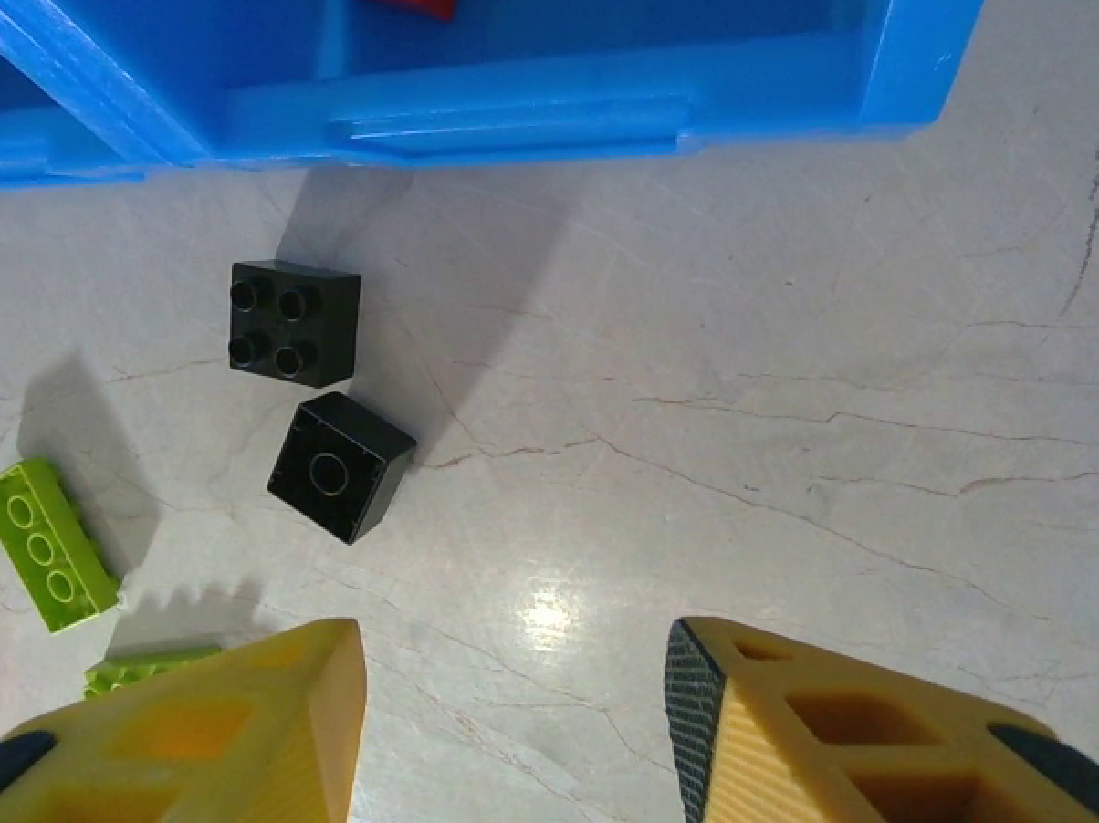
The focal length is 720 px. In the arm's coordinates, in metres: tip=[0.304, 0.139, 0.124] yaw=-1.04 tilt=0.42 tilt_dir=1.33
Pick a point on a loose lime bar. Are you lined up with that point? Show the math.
Loose lime bar: at (48, 542)
Going straight down, the gripper lands at: (639, 446)
Offset right in the picture ≈ -0.219 m
Offset up in the picture ≈ -0.050 m
Picture right, in the arm's axes = (cos(yaw), sin(yaw)) = (cos(-1.04), sin(-1.04)) = (0.506, -0.862)
Picture up, in the arm's axes = (-sin(yaw), cos(yaw)) = (0.862, 0.506)
Move = offset right × picture right + offset up × picture up = -0.219 × (0.506, -0.862) + (-0.050) × (0.862, 0.506) = (-0.154, 0.163) m
Target = tip + move = (0.304, 0.139) + (-0.154, 0.163) = (0.150, 0.302) m
Distance to move = √((-0.154)² + 0.163²) = 0.224 m
Lined up (within 0.02 m)? 0.224 ≥ 0.02, so no
